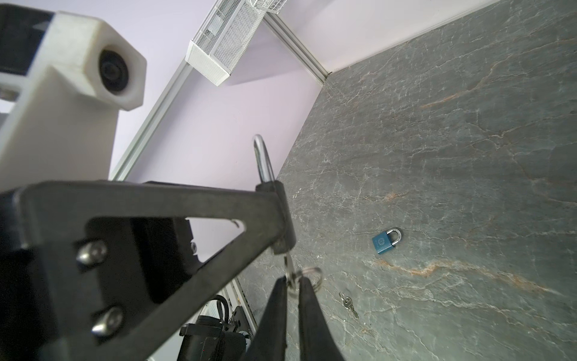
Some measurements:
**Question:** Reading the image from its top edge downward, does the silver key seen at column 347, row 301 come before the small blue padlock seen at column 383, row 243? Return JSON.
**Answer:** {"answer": "no"}

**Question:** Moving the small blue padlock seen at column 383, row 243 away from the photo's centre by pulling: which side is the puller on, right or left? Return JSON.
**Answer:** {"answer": "right"}

